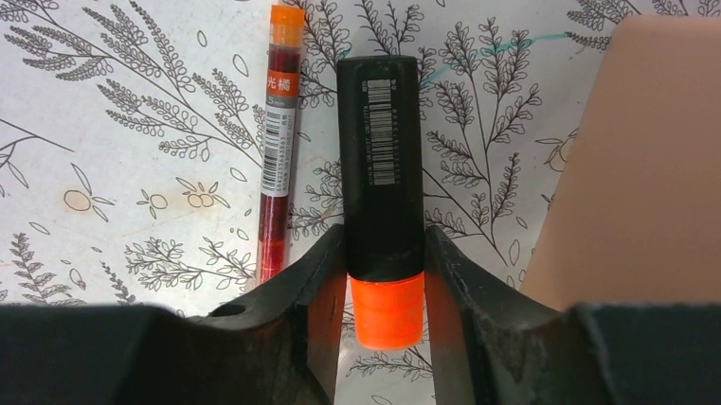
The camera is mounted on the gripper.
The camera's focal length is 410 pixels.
Say the depth of the orange cap at [387, 301]. (in millimetres) A rough figure will do. Approx. 142 mm.
What's the orange-capped marker at [376, 79]'s width (millimetres)? A rough figure will do. Approx. 25 mm.
How far back from the lens is the orange-capped marker at [376, 79] (millimetres)? A rough figure will do. Approx. 119 mm.
Distance from the orange-capped marker at [376, 79] to the red pen at [287, 19] (millimetres)? A rough figure will do. Approx. 30 mm.
